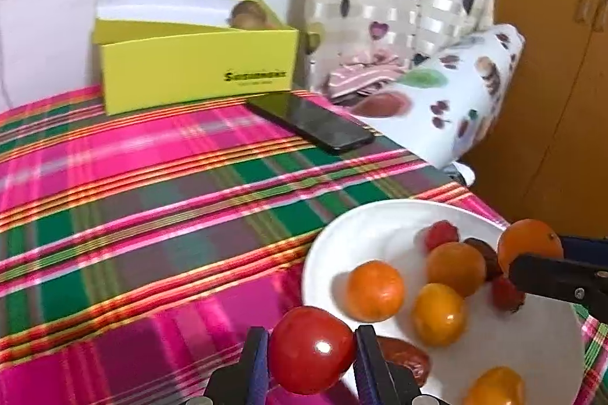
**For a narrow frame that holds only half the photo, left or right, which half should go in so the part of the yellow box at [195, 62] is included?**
left

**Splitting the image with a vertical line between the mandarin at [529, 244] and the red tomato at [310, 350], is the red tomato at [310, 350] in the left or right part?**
left

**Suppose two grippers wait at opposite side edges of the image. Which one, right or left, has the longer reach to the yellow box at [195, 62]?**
right

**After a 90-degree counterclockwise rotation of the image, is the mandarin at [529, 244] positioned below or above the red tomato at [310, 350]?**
above

